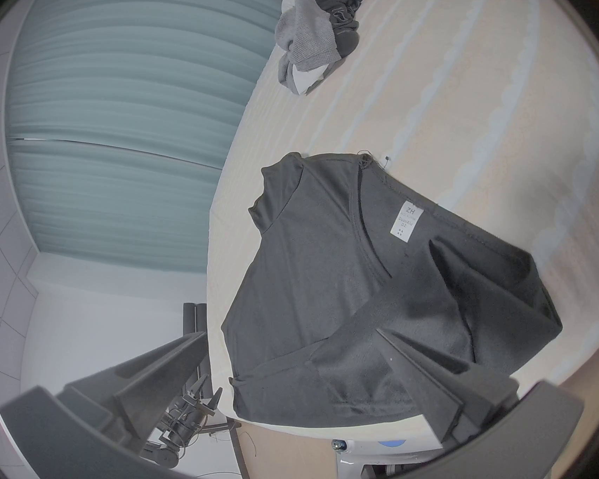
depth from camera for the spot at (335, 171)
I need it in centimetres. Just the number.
22.3
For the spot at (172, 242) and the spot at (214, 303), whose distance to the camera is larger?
spot at (172, 242)
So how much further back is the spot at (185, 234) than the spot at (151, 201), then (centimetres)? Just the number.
43.5
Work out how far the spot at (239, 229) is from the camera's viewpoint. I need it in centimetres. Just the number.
56.3
